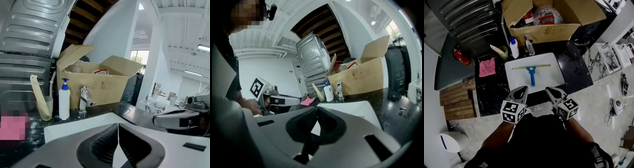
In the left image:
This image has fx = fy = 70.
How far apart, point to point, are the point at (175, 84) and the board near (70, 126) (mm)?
Roughly 6952 mm.
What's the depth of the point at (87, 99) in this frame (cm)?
It's roughly 37.1 cm from the lens.
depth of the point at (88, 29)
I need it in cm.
Estimated at 160.1 cm.
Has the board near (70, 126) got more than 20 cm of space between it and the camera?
yes
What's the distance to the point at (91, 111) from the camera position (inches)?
I'd estimate 18.4 in.
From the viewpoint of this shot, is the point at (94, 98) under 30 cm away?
no
